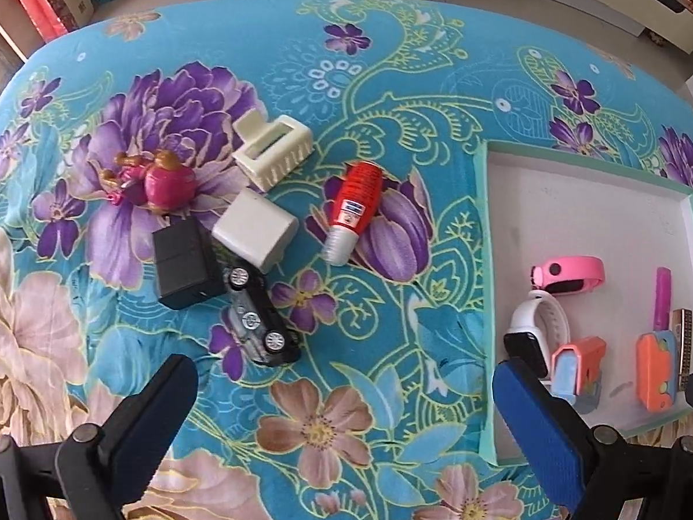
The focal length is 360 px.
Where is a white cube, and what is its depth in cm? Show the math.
Location: (254, 228)
Edge pixels: (238, 255), (273, 203)
Size in the image = sqrt((273 - 238)^2 + (255 - 203)^2) = 63 px
True size ≈ 4.0 cm
Distance from the camera = focal length * true size / size in the image = 360 * 4.0 / 63 = 22.9 cm
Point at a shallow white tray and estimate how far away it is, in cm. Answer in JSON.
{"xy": [546, 204], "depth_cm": 25.7}
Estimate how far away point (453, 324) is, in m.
0.234
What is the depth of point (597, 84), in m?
0.296
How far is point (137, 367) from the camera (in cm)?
21.3
